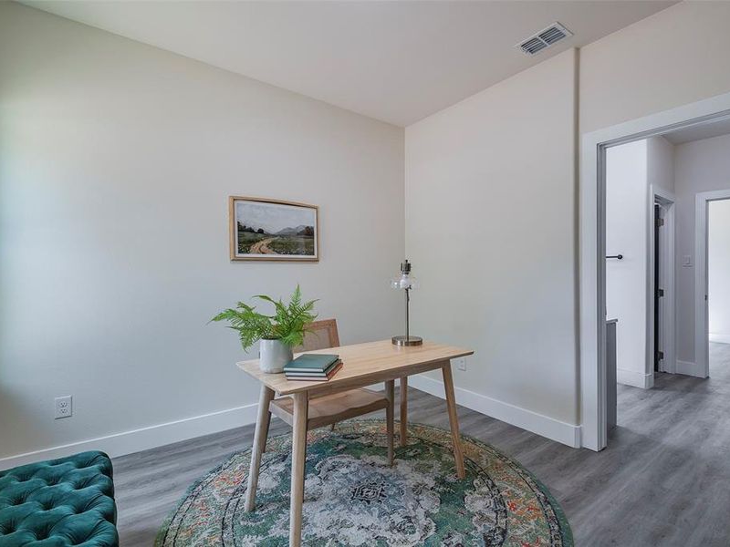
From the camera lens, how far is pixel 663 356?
4.22 m

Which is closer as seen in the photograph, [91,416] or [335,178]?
[91,416]

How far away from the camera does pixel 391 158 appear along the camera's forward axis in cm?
389

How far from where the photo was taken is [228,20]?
226 cm

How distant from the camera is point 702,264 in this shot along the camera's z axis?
4.02 meters

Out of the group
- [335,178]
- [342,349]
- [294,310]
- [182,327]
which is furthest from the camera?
[335,178]

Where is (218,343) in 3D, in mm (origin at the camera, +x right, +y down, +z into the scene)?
(-1118, 536, 2828)

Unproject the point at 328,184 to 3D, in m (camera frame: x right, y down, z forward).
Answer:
(-0.34, -0.83, 3.40)

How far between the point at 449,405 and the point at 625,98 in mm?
2248

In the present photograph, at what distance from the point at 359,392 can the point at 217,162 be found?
2.01 metres

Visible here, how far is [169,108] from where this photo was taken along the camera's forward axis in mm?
2647

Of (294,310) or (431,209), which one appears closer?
(294,310)

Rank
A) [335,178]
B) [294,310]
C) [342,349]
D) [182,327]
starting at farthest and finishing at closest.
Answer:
[335,178] → [182,327] → [342,349] → [294,310]

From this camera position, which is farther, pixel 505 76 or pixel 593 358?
pixel 505 76

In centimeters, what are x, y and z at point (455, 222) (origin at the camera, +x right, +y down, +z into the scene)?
(87, -48, 341)

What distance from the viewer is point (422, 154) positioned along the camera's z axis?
3792 mm

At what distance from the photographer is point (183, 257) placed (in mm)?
2693

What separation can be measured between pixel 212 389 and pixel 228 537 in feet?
4.29

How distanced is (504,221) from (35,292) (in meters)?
3.25

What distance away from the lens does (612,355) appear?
2.77 m

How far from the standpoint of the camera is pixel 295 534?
1.51 meters

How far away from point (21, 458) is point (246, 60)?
2.93 m

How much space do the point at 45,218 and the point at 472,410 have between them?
3.39 meters
